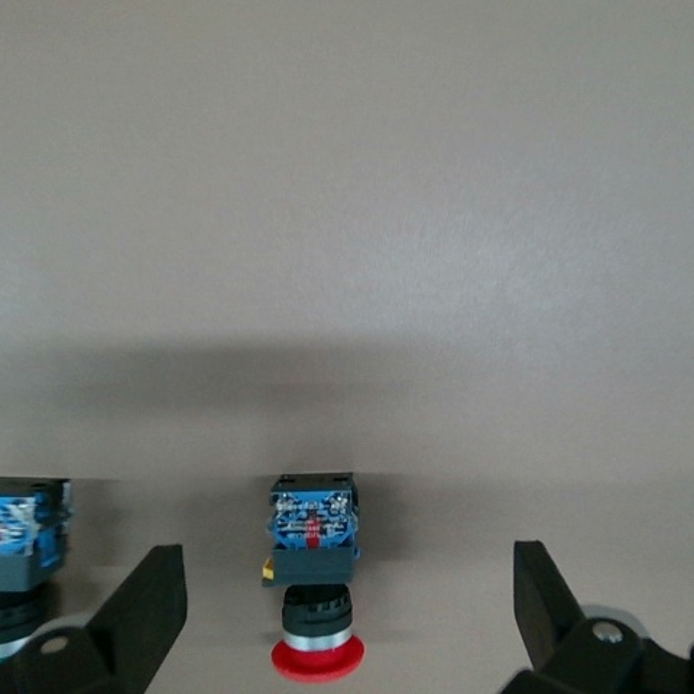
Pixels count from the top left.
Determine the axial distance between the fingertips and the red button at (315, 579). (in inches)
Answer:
Roughly 2.2 in.
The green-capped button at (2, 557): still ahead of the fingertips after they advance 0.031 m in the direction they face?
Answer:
Yes.
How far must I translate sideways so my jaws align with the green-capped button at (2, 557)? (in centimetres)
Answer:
Estimate: 14.3 cm left.
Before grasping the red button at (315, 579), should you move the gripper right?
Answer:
No.
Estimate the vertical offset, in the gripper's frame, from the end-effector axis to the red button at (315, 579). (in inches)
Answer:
It's 1.5 in down in the gripper's frame.
